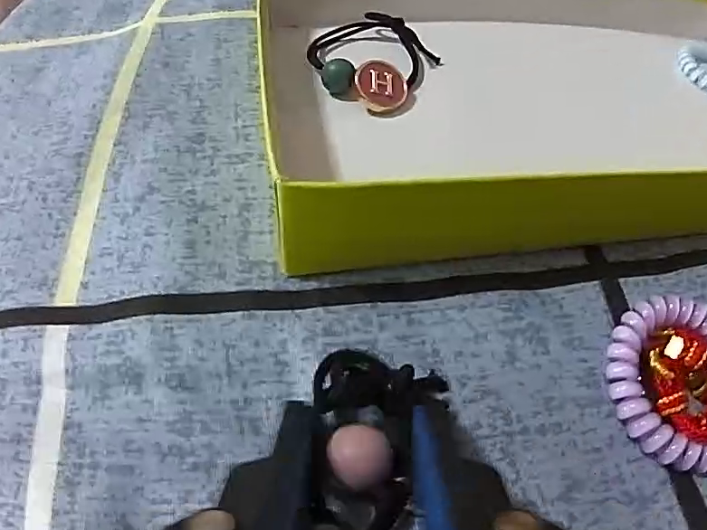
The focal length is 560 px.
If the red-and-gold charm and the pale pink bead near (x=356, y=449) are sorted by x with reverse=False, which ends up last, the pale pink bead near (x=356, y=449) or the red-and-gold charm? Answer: the red-and-gold charm
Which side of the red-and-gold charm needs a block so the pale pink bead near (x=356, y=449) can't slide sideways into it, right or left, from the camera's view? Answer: left
